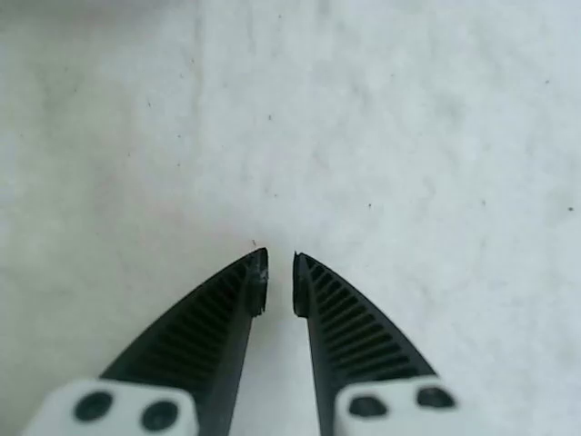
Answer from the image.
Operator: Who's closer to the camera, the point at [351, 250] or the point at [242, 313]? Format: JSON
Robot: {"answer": "point at [242, 313]"}
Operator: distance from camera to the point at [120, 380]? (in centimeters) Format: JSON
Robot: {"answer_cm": 8.5}
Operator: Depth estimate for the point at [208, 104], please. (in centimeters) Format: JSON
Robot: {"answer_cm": 15.3}
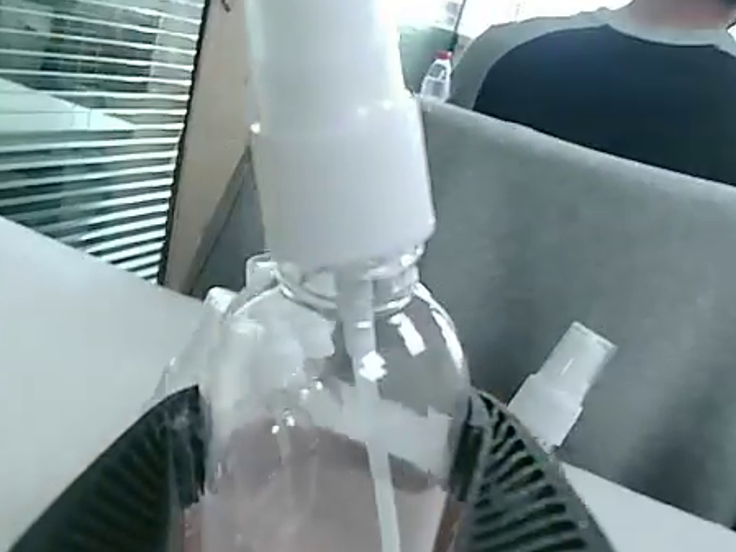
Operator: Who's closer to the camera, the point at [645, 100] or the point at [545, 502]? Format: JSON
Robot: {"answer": "point at [545, 502]"}
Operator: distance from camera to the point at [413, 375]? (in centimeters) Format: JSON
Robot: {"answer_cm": 11.4}
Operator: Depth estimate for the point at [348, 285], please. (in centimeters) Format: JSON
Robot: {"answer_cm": 10.3}
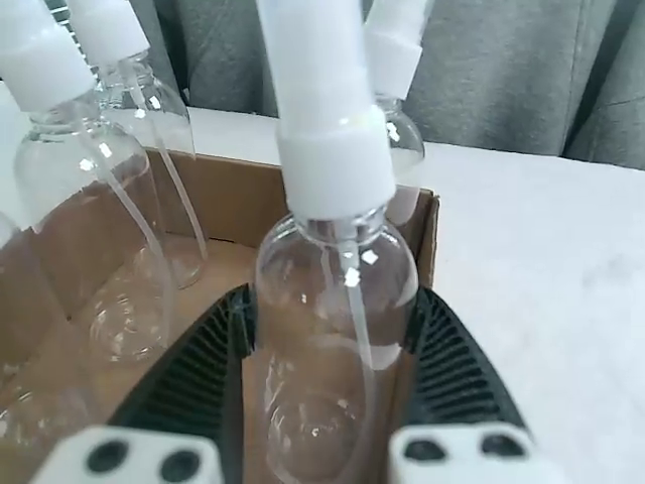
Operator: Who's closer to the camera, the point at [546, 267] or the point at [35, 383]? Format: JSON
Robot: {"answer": "point at [35, 383]"}
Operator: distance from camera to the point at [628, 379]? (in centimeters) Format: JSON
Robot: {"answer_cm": 20.5}
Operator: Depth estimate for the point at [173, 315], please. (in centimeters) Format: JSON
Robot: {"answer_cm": 21.5}
